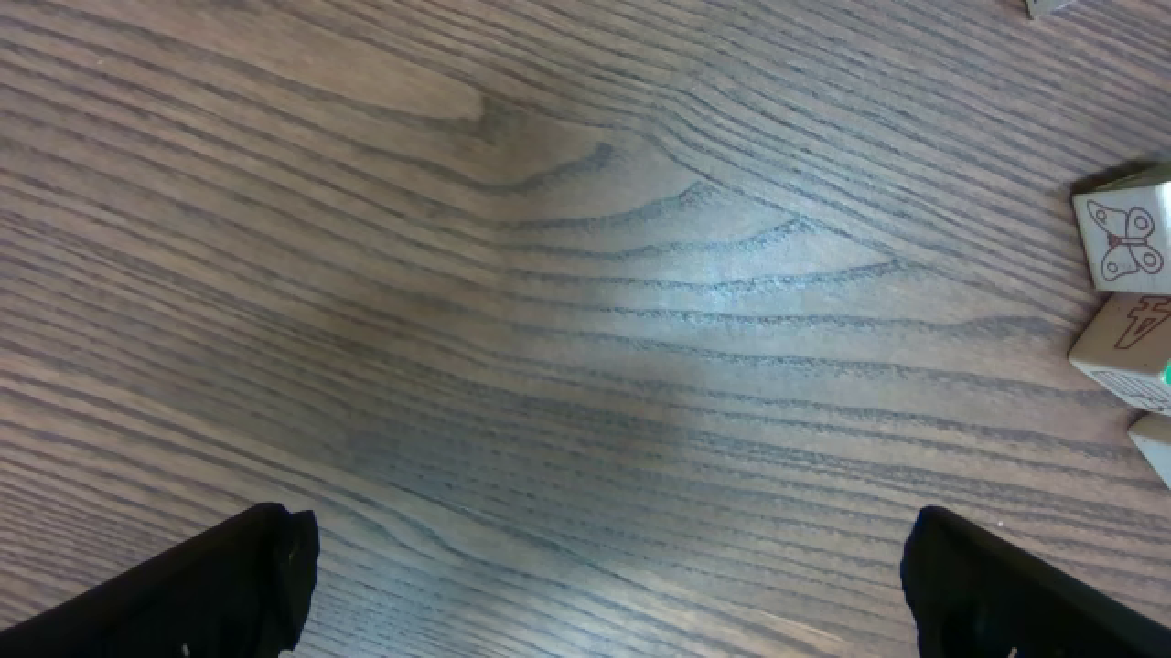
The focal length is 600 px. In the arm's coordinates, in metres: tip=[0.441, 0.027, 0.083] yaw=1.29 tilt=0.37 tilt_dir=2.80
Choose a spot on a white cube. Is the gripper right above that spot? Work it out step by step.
White cube: pixel (1124, 211)
Spot straight below the gripper: (577, 414)
Offset right in the picture: about 0.151 m
Offset up in the picture: about 0.062 m
Picture right, in the arm's axes = (cos(yaw), sin(yaw)) = (cos(1.29), sin(1.29)) = (0.277, 0.961)
Picture up, in the arm's axes = (-sin(yaw), cos(yaw)) = (-0.961, 0.277)
Move = offset right * picture right + offset up * picture up = 0.151 * (0.277, 0.961) + 0.062 * (-0.961, 0.277) = (-0.018, 0.162) m
Goal = tip + move = (0.441, 0.027) + (-0.018, 0.162) = (0.423, 0.189) m
Distance to move = sqrt((-0.018)^2 + 0.162^2) = 0.163 m
Lined up (within 0.02 m)? 0.163 >= 0.02, so no
